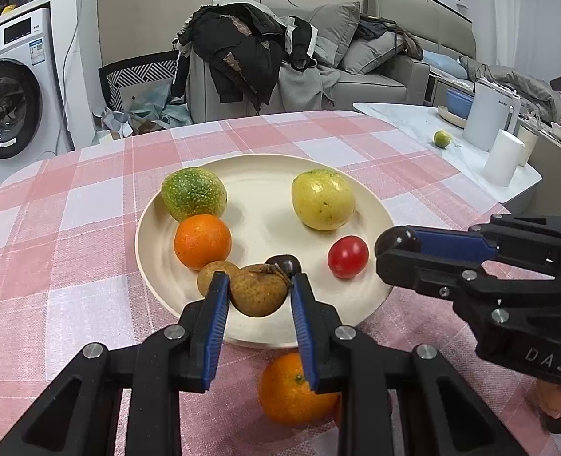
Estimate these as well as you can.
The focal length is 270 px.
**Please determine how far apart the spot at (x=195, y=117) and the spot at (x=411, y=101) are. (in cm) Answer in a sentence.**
A string stretched from the spot at (x=195, y=117) to the spot at (x=411, y=101) would measure 114.4 cm.

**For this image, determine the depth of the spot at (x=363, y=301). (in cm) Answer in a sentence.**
In camera coordinates, the spot at (x=363, y=301) has a depth of 16.6 cm.

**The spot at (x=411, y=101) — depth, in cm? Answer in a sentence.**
The camera is separated from the spot at (x=411, y=101) by 127.5 cm.

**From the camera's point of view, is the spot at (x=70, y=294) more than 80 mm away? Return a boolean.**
True

